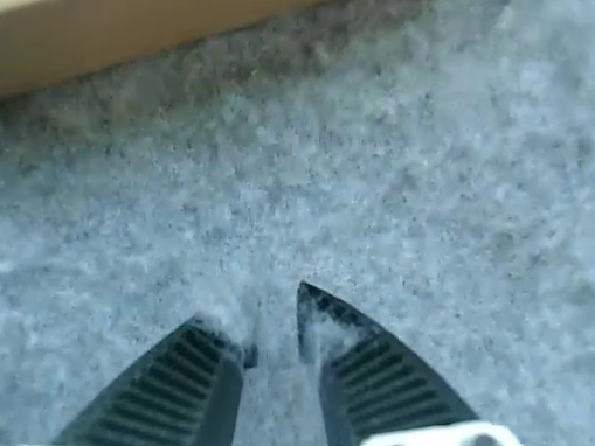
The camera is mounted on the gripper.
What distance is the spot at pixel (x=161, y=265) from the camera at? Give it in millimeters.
About 134 millimeters.
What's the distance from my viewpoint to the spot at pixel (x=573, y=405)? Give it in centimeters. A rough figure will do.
The depth is 12 centimeters.
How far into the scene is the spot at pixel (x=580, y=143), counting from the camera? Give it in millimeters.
Around 130 millimeters.
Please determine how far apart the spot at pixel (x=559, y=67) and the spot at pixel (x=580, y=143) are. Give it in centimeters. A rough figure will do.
I get 2 centimeters.
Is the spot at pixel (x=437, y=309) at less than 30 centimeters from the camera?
yep
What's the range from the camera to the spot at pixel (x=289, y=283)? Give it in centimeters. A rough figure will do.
It's 13 centimeters away.
